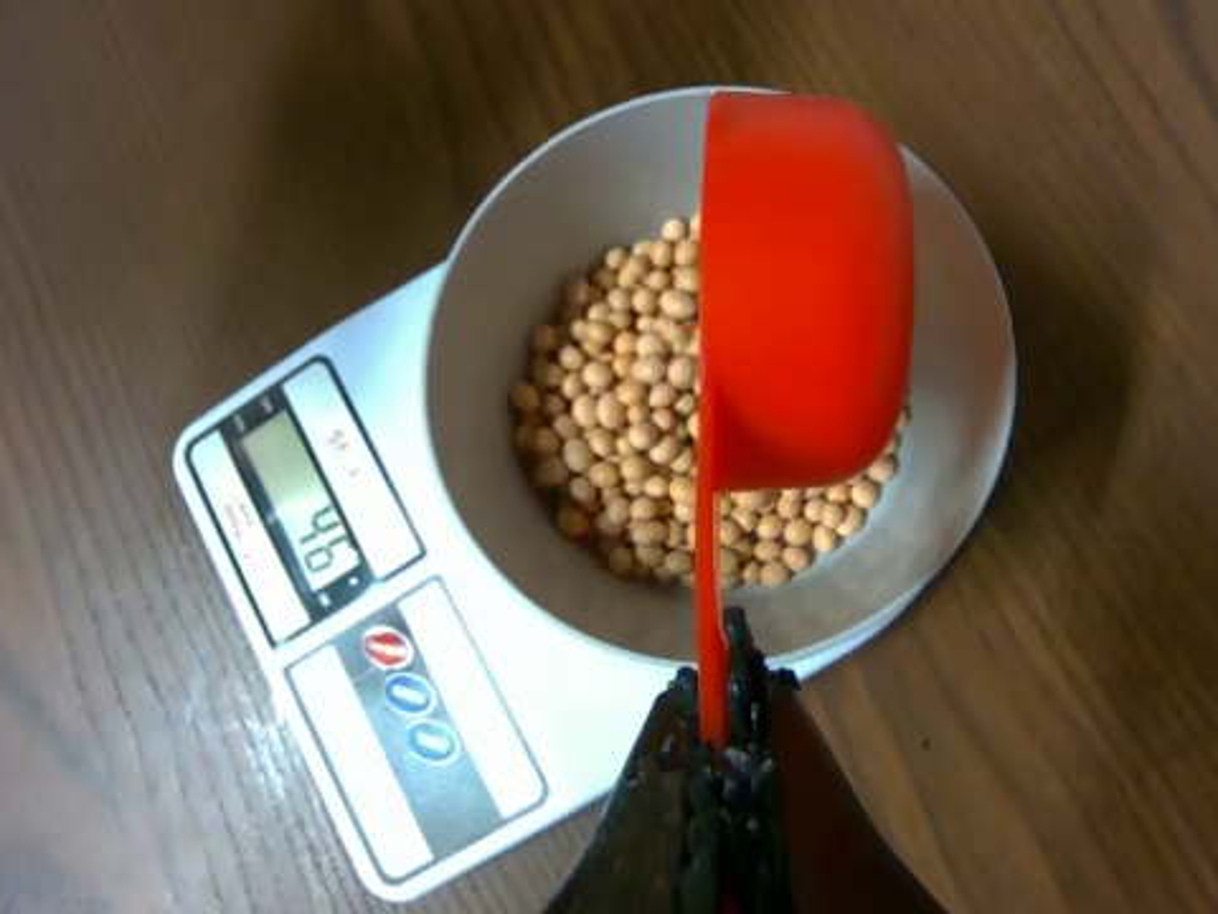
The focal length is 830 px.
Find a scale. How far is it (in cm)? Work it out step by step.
Pixel: (460, 752)
Opposite edges: (282, 364), (547, 823)
Size in the image = √((547 − 282)² + (823 − 364)²) = 530 px
True size ≈ 15.0 cm
Distance = focal length × true size / size in the image = 830 × 15.0 / 530 = 23.5 cm
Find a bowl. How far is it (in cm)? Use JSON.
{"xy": [605, 181], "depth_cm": 18.6}
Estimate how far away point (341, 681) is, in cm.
22.9
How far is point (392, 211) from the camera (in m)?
0.27
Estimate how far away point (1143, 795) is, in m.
0.23
